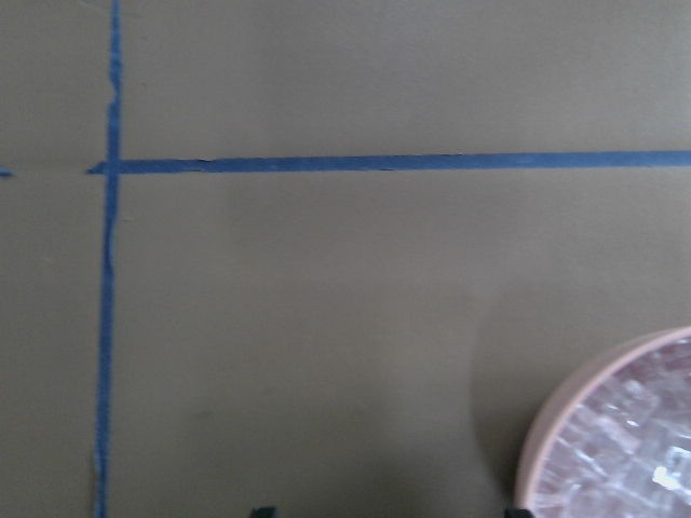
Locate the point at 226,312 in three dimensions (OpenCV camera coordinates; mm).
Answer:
(-82, 38, 341)

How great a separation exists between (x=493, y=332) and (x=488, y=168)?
0.109 m

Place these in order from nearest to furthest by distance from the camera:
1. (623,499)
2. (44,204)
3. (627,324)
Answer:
(623,499), (627,324), (44,204)

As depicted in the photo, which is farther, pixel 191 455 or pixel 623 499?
pixel 191 455

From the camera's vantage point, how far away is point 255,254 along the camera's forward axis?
34.1 centimetres

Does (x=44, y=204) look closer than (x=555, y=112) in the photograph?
No

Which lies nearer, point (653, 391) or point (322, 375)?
point (653, 391)

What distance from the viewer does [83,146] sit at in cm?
35.0

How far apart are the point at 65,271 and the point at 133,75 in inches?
5.73

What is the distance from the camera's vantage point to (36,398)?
34.9 cm

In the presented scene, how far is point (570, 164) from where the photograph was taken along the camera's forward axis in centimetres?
32.8

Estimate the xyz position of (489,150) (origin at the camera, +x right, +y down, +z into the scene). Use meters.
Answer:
(0.095, -0.071, 0.331)

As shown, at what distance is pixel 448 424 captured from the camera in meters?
0.330

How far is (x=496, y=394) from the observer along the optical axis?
0.328 meters

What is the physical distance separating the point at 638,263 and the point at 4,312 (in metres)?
0.433

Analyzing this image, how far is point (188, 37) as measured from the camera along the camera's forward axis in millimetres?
347

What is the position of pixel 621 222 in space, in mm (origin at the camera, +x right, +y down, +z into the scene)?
(179, -23, 325)

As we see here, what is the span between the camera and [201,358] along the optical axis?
1.120 feet

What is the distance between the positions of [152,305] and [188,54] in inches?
6.94

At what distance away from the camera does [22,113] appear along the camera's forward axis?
354mm

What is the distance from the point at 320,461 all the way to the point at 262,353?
82 millimetres

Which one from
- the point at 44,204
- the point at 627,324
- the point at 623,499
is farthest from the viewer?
the point at 44,204

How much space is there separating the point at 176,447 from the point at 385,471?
0.470ft
